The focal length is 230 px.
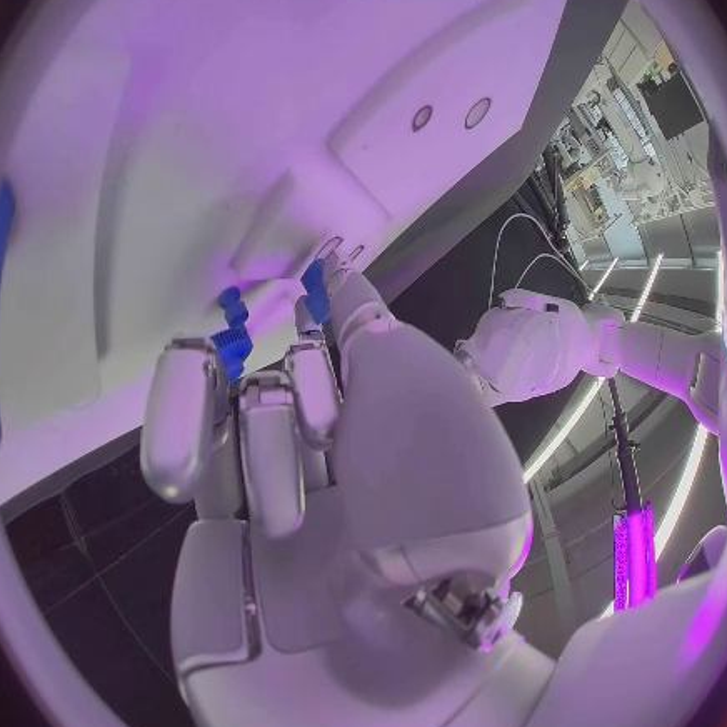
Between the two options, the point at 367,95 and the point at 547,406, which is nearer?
the point at 367,95

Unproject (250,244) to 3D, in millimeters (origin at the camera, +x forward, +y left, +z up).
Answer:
(91, 53, 44)

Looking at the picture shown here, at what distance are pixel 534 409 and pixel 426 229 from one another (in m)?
1.21

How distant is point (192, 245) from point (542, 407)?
4.835 ft

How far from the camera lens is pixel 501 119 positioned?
0.371ft

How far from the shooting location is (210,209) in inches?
2.52

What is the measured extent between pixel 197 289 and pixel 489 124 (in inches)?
8.20

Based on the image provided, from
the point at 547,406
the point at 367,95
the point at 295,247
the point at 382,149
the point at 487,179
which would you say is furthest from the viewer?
the point at 547,406

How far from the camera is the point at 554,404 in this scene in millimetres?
1035

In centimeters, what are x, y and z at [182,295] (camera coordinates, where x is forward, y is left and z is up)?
(8.6, 8.8, 2.5)

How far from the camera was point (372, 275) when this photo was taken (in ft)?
0.94

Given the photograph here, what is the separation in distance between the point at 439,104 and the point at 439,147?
37 millimetres

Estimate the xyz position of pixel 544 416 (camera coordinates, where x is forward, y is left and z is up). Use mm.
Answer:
(1039, -1040, -256)

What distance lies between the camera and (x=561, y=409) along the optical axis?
1034mm

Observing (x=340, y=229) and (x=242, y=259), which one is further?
(x=340, y=229)

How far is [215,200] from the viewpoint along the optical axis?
0.207 feet

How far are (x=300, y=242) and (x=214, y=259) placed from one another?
1.86 inches

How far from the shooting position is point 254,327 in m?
0.18

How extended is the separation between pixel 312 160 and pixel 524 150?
1.057ft

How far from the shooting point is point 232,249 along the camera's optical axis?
90 millimetres

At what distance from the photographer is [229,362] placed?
14.9 cm

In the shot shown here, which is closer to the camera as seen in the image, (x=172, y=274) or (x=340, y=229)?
(x=172, y=274)

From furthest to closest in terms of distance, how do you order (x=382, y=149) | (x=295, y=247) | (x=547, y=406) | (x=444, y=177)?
1. (x=547, y=406)
2. (x=444, y=177)
3. (x=295, y=247)
4. (x=382, y=149)
